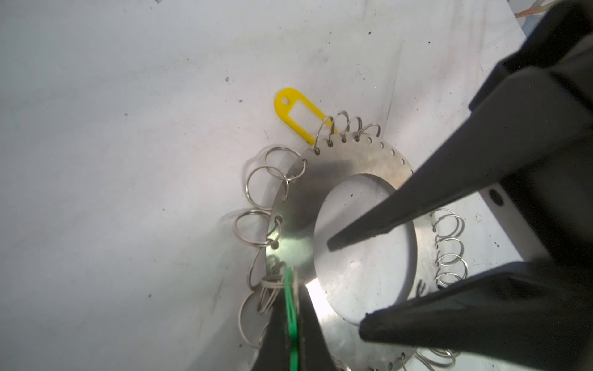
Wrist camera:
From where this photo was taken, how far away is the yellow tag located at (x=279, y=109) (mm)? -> Approximately 131 mm
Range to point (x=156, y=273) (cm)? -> Approximately 9 cm
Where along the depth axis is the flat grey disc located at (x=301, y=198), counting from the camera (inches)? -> Approximately 5 in
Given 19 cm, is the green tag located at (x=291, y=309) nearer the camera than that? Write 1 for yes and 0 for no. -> 1
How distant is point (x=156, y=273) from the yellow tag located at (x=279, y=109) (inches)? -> Approximately 4 in
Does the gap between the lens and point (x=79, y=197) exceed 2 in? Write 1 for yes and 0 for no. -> 1
